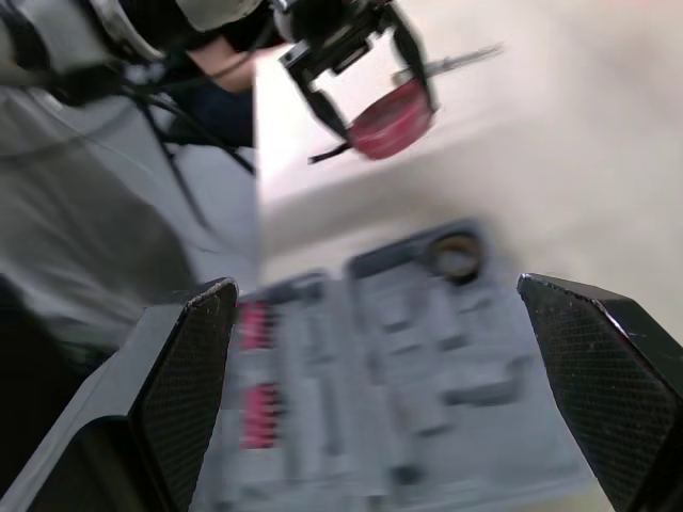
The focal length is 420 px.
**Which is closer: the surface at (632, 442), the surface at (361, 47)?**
the surface at (632, 442)

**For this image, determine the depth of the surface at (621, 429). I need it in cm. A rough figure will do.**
7 cm

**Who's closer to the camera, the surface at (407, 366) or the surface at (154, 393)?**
the surface at (154, 393)

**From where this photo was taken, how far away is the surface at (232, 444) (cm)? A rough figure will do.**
30 cm

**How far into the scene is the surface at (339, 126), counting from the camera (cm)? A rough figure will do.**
31 cm

